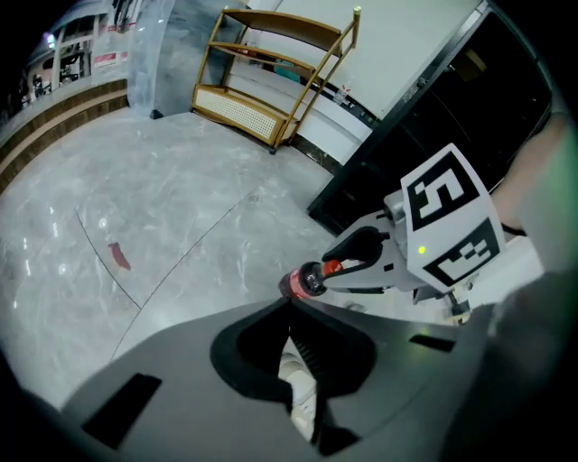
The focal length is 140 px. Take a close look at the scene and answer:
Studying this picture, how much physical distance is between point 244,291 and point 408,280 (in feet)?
1.008

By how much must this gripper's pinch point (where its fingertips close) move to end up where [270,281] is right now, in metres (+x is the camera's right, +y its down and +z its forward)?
(-0.054, 0.077, 0.230)

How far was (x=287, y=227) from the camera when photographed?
46.3 cm

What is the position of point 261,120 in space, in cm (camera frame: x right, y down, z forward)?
(-13.9, -57.3, 58.9)

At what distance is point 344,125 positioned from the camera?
69.6 centimetres

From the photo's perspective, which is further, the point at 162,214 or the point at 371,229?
the point at 162,214

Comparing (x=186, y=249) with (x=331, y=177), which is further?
(x=331, y=177)

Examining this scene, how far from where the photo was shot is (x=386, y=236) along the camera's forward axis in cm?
13.9

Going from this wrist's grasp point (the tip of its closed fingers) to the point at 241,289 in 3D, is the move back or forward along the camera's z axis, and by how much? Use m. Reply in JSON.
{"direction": "forward", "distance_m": 0.187}

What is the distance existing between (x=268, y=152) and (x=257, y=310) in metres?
0.795

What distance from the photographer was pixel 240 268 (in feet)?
1.057

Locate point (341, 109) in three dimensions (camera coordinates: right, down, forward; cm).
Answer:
(32.6, -74.1, 64.0)

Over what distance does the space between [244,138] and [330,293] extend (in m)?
0.879

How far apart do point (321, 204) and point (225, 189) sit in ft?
1.116

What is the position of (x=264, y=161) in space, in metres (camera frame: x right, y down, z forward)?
(-0.119, -0.341, 0.628)

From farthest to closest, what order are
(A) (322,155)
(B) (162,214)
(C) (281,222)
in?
(A) (322,155), (C) (281,222), (B) (162,214)

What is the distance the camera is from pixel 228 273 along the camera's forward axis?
0.302 metres

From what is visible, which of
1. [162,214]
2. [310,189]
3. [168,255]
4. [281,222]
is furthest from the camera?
[310,189]

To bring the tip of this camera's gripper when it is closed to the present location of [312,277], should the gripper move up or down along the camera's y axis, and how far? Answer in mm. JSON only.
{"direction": "down", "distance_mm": 23}

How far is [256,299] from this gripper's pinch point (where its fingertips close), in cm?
23.3

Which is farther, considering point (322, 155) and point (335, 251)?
point (322, 155)

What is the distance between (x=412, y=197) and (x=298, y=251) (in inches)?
14.16

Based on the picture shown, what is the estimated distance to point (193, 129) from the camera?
1.783 ft

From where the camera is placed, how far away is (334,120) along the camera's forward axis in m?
0.693

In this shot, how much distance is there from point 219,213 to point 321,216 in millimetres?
357

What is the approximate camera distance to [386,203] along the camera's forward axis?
117mm

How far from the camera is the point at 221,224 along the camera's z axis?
1.182 feet
